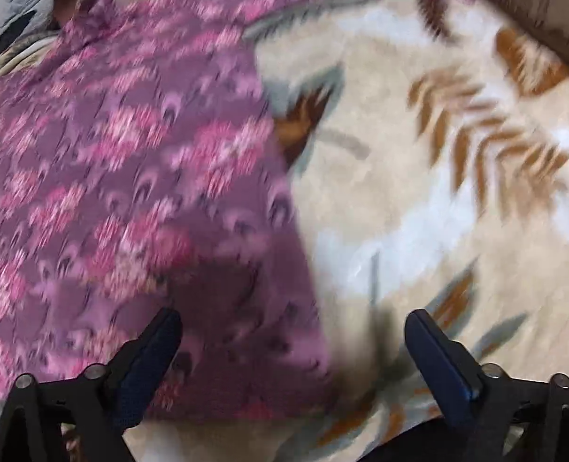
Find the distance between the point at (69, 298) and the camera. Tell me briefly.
13.7 cm.

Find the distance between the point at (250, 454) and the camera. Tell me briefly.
10.6 cm.

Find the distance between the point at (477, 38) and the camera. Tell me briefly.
20.5 cm.

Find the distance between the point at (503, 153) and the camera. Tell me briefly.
14.7 cm.

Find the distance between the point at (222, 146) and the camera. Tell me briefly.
16.6 cm.

